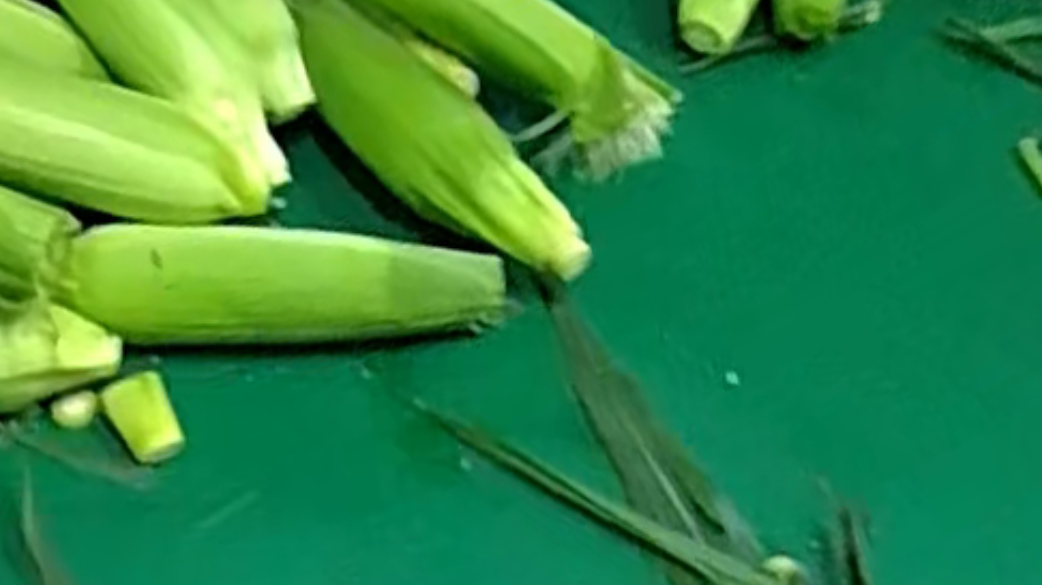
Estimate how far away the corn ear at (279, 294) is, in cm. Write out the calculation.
Opposite edges: (54, 285), (506, 285)
Physical size ~ 20.9 cm
Apparent size = 506 - 54 = 452 px
Focal length ~ 1360 px
Distance = focal length * physical size / apparent size = 1360 * 20.9 / 452 = 62.9 cm
